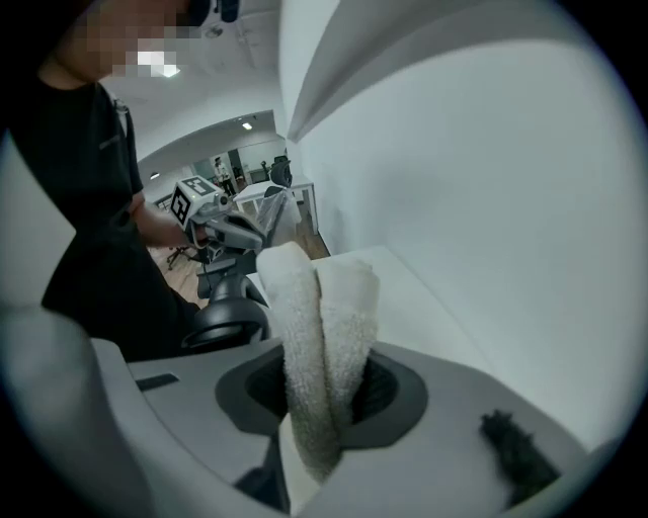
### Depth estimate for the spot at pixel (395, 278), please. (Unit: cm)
41.8 centimeters

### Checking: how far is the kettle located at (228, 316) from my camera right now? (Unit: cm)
11.8 centimeters

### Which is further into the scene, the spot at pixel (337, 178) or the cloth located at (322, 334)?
the spot at pixel (337, 178)

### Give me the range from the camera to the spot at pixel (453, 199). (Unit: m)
0.245 meters

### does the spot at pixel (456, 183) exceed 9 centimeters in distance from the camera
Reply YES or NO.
YES

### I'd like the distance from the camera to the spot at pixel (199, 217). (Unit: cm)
21.4 centimeters

